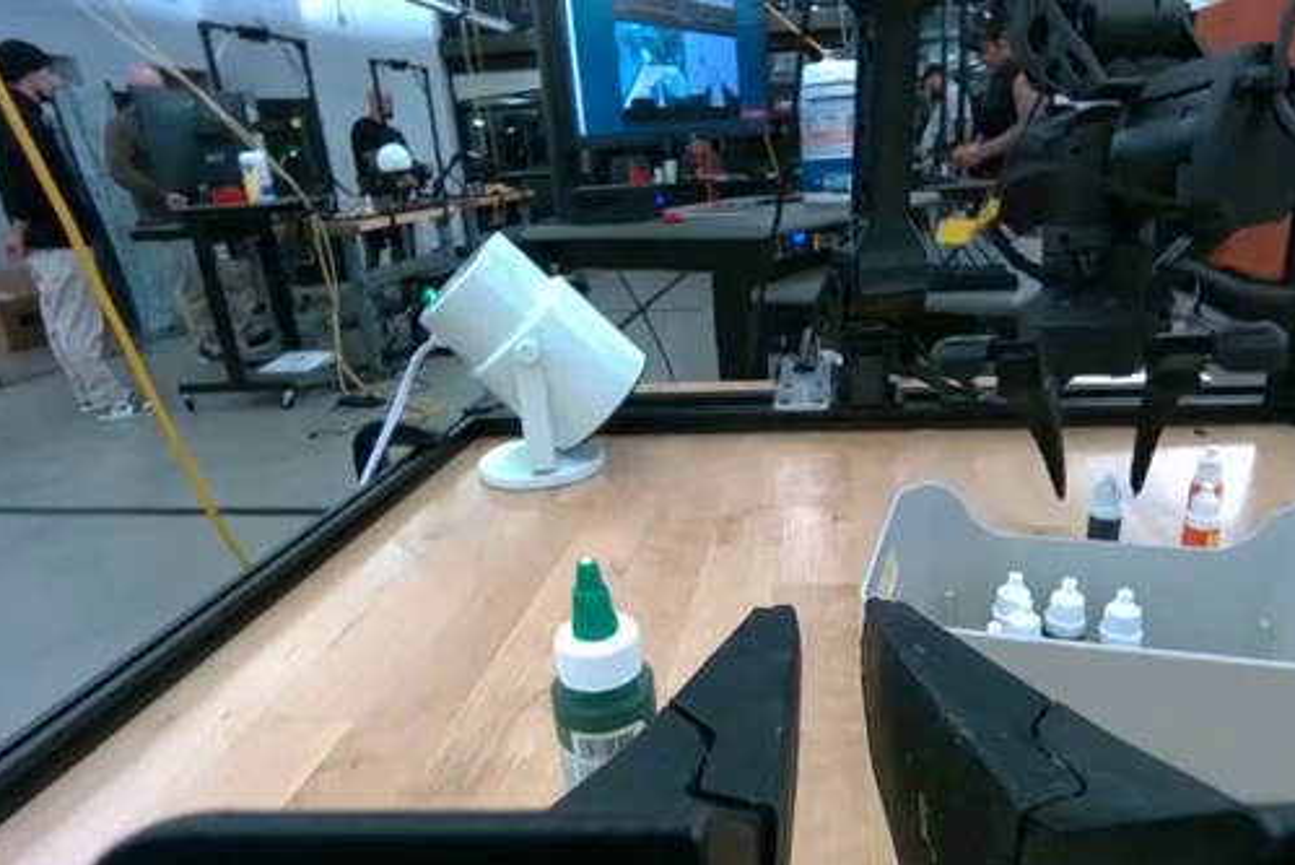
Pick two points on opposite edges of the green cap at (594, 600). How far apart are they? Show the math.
Physical size ~ 2.5 cm
Opposite edges: (594, 559), (594, 640)
Size in pixels = 640 - 559 = 81 px
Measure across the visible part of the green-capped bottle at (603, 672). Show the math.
Physical size ~ 2.9 cm
Opposite edges: (556, 672), (650, 672)
Size in pixels = 650 - 556 = 94 px
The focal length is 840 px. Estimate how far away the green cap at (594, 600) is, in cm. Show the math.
Distance from the camera = focal length * physical size / size in pixels = 840 * 2.5 / 81 = 25.9 cm
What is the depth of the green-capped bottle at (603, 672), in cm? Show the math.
Distance from the camera = focal length * physical size / size in pixels = 840 * 2.9 / 94 = 25.9 cm
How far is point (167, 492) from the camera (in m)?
2.60
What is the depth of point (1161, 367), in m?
0.41
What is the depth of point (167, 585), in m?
2.06
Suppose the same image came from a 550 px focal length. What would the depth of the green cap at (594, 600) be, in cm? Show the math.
Distance from the camera = focal length * physical size / size in pixels = 550 * 2.5 / 81 = 17.0 cm
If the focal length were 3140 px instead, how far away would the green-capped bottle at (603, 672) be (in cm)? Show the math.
Distance from the camera = focal length * physical size / size in pixels = 3140 * 2.9 / 94 = 96.9 cm
